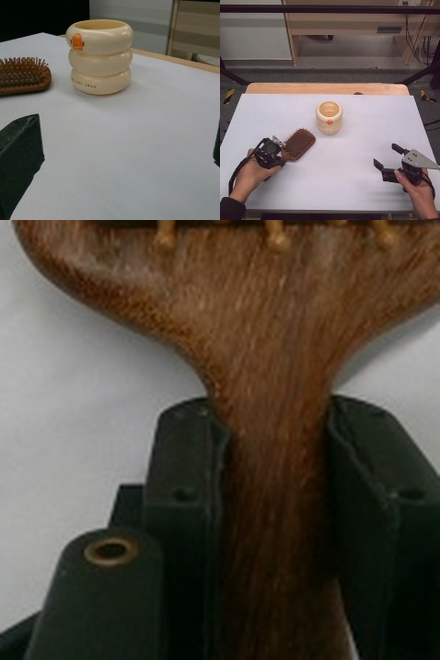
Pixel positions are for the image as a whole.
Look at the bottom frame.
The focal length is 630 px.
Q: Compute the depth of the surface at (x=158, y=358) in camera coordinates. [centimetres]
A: 11.4 centimetres
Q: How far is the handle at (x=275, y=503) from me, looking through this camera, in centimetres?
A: 8.4 centimetres
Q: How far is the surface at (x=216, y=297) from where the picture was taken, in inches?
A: 3.3 inches
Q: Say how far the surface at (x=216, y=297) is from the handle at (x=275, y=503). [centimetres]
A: 2.8 centimetres
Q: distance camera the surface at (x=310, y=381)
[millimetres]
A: 85 millimetres
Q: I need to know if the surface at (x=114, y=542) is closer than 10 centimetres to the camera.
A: yes
